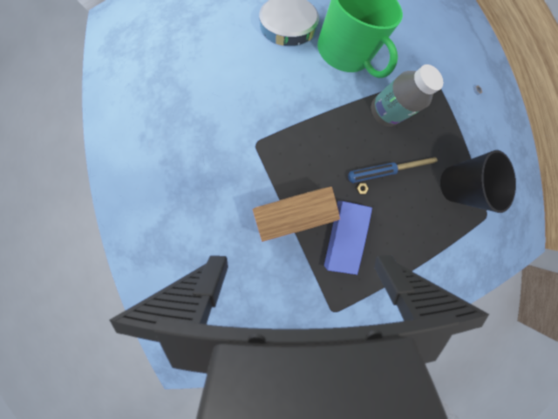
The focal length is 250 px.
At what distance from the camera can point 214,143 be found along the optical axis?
317mm

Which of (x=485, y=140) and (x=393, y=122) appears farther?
(x=485, y=140)

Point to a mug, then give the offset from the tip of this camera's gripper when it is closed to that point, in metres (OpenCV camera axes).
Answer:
[359, 38], offset (0.081, -0.221, 0.112)

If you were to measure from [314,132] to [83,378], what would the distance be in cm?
219.7

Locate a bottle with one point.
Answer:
(406, 95)

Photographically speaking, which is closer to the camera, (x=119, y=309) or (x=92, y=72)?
(x=92, y=72)

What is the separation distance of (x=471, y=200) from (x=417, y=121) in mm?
141

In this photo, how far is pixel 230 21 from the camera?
30.8 centimetres

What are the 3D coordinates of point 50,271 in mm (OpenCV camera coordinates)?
(-1494, 407, 1126)

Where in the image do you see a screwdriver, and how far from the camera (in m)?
(384,170), 0.308 m

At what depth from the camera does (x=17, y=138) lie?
42.12 inches

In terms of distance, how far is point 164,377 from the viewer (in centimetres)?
33.0

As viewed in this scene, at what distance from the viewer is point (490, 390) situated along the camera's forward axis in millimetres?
1293

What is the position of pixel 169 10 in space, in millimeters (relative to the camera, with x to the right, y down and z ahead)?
(-185, -336, 302)

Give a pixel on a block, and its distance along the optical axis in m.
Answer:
(296, 214), 0.269 m

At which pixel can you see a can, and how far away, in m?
(289, 22), 0.277 m

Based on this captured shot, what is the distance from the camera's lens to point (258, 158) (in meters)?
0.32

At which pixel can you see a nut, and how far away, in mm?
(358, 188), 317 mm

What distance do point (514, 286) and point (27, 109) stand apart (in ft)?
12.59

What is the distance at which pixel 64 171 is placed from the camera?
1104mm

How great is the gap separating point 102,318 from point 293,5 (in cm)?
167.6

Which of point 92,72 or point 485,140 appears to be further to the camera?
point 485,140

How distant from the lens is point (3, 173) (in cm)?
107.5
